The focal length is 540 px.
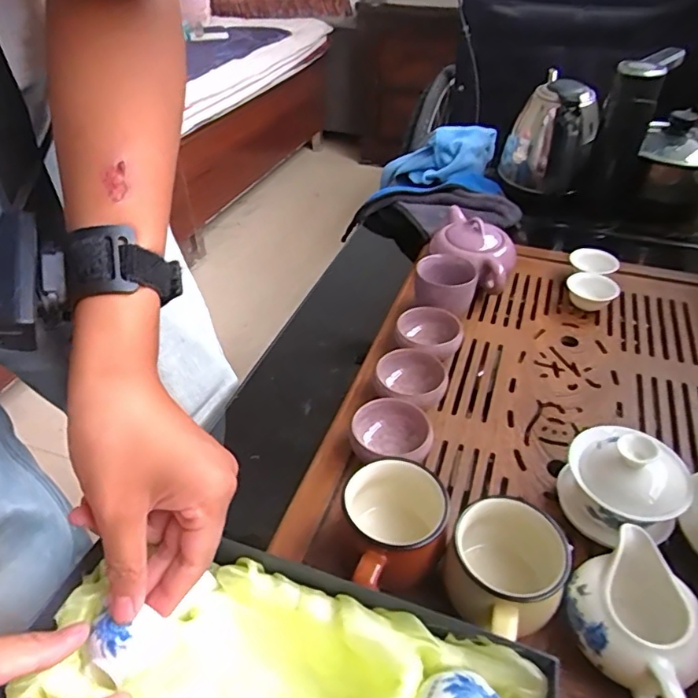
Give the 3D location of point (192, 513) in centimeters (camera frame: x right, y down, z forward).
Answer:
(-7.7, 8.1, 26.7)

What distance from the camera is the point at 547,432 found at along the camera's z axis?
47.8cm

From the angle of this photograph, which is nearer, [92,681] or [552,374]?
[92,681]

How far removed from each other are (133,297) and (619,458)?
1.085ft

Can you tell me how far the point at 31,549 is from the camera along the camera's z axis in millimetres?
451

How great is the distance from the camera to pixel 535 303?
2.086ft

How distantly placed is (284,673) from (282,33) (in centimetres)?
210.8

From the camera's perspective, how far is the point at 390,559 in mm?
334

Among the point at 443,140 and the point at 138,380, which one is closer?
the point at 138,380

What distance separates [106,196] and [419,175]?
2.274 ft

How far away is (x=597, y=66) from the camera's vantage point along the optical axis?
1.052 metres

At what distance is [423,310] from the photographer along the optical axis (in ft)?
1.848

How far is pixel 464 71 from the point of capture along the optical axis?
122.6 centimetres

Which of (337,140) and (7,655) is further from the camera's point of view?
(337,140)

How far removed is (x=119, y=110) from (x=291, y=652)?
12.42 inches

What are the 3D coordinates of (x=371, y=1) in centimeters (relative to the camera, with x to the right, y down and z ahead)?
(8.8, -133.3, 211.2)

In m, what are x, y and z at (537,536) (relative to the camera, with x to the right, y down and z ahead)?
(0.124, 0.123, 0.353)

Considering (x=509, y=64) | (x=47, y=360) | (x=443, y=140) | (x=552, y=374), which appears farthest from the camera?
(x=509, y=64)

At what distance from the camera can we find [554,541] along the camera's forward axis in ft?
1.116

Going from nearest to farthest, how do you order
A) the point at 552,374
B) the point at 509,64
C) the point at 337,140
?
the point at 552,374 → the point at 509,64 → the point at 337,140

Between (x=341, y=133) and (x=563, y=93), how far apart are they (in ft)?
5.827

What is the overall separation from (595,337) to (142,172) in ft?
1.565

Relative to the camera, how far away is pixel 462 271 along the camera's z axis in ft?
1.913
